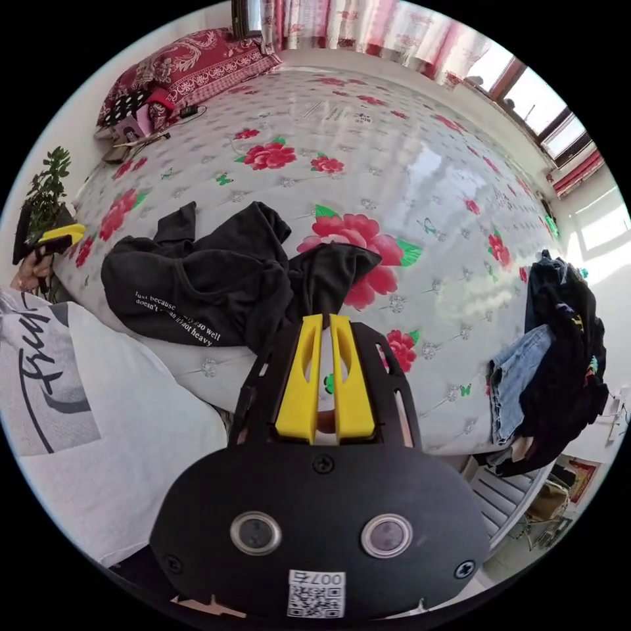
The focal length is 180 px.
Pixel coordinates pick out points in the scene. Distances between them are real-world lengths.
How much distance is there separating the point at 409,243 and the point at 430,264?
0.233 ft

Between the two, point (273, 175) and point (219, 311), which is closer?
point (219, 311)

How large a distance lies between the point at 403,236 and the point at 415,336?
0.762ft

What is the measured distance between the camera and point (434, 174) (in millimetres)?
436

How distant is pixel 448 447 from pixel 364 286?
1.494 feet

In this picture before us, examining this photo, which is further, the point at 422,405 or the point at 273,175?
the point at 273,175

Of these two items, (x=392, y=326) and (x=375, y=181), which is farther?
(x=375, y=181)

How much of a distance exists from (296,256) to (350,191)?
0.769 ft

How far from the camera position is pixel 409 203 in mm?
401

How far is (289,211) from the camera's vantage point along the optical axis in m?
0.371

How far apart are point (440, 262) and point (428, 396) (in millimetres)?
315

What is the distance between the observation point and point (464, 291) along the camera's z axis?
377mm

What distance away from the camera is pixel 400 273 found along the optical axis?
365 millimetres

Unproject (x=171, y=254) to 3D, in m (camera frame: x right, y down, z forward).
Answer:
(-0.334, -0.155, 0.330)

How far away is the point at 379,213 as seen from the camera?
0.386 meters

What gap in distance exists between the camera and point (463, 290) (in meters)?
0.377

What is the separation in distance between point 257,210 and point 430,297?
42.4cm

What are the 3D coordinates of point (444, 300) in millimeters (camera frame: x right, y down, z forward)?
(298, -48, 366)

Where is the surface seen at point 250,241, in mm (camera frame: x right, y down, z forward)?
(-135, -164, 344)

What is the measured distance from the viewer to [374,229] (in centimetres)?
37.8

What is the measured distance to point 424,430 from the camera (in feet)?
1.058
